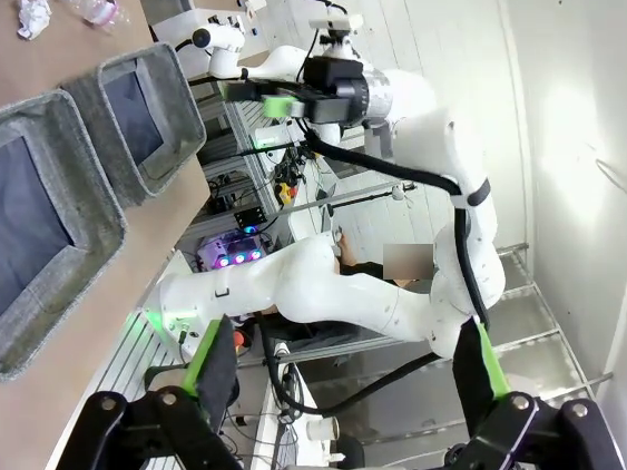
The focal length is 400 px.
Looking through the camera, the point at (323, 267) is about 80.2 centimeters away.
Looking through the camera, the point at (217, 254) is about 272.0 centimeters away.
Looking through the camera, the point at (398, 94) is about 55.0 centimeters away.
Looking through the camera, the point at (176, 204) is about 79.3 centimeters away.
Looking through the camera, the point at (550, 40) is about 221.5 centimeters away.
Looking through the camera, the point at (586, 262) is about 249.7 centimeters away.
